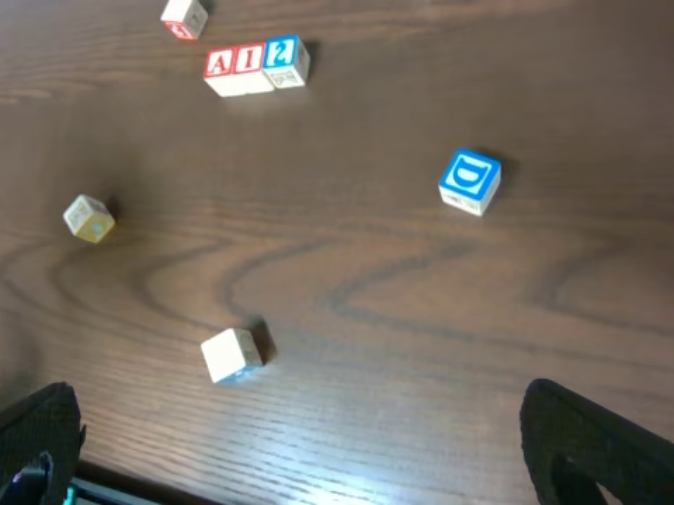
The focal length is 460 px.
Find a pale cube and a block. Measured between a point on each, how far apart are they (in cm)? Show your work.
Pale cube: pixel (187, 21), depth ~ 44.6 cm
Block: pixel (233, 359), depth ~ 32.4 cm
Difference across the image ~ 30.9 cm
Depth difference = 44.6 - 32.4 = 12.2 cm
Total distance = sqrt(difference across the image**2 + depth difference**2) = sqrt(30.9**2 + 12.2**2) = 33.2 cm
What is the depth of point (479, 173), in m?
0.29
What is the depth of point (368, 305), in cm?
32.7
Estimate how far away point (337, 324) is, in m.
0.33
